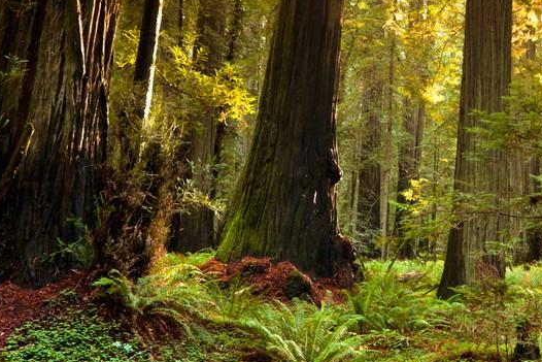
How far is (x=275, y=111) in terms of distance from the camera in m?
8.36

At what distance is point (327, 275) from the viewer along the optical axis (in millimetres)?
8269

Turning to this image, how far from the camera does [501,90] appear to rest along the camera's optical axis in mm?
7005

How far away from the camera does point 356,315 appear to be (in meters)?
6.54

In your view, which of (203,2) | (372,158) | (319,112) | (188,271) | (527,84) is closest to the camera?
(527,84)

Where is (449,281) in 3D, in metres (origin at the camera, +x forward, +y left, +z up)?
(7.31, -2.51, -1.41)

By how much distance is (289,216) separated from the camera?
8150 mm

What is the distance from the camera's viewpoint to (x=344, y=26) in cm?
1429

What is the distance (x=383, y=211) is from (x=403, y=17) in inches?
385

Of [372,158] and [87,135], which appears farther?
[372,158]

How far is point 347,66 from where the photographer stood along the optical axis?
55.1 feet

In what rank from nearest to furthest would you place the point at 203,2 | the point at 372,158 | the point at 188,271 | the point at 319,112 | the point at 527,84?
1. the point at 527,84
2. the point at 188,271
3. the point at 319,112
4. the point at 203,2
5. the point at 372,158

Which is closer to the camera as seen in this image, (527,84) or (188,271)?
(527,84)

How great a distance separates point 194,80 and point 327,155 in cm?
353

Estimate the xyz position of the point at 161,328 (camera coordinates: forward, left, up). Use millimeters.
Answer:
(5431, 891, -1296)

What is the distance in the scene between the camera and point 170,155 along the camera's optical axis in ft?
20.2

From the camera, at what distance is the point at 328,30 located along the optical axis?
8.38 m

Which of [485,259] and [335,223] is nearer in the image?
[485,259]

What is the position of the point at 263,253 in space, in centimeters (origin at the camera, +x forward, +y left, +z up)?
(806, 2, -100)

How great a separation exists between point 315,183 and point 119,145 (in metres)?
3.10

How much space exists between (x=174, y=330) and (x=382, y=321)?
8.27 ft

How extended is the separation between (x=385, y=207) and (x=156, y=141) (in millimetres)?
17653

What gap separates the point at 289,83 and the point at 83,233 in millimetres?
3862
